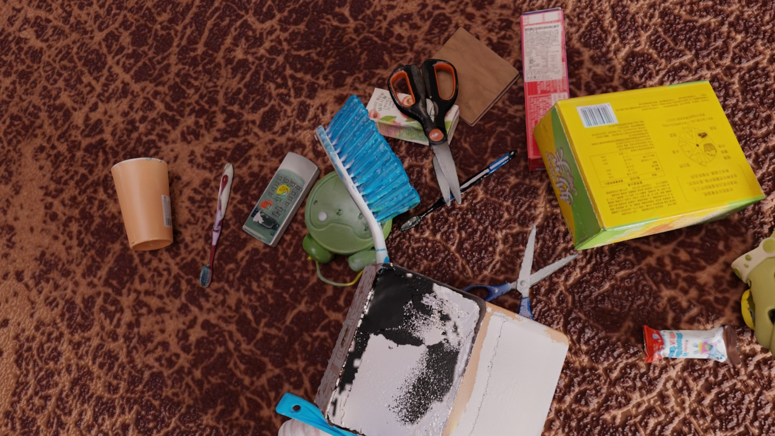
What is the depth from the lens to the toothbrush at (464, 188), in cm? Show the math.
Opposite edges: (400, 231), (516, 151)
True size parallel to the image plane ~ 18.8 cm
Apparent size = sqrt((516 - 400)**2 + (231 - 151)**2) = 141 px
Focal length ~ 560 px
Distance from the camera = focal length * true size / apparent size = 560 * 18.8 / 141 = 74.7 cm
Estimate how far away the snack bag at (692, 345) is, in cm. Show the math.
Opposite edges: (645, 345), (737, 345)
True size parallel to the image plane ~ 10.4 cm
Apparent size = 737 - 645 = 92 px
Distance from the camera = focal length * true size / apparent size = 560 * 10.4 / 92 = 63.3 cm
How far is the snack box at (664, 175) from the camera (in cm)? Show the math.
Opposite edges: (549, 179), (736, 138)
True size parallel to the image plane ~ 21.8 cm
Apparent size = sqrt((736 - 549)**2 + (179 - 138)**2) = 191 px
Distance from the camera = focal length * true size / apparent size = 560 * 21.8 / 191 = 63.9 cm
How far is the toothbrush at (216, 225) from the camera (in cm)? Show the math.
Opposite edges: (230, 163), (203, 287)
True size parallel to the image plane ~ 18.5 cm
Apparent size = sqrt((230 - 203)**2 + (287 - 163)**2) = 127 px
Distance from the camera = focal length * true size / apparent size = 560 * 18.5 / 127 = 81.6 cm
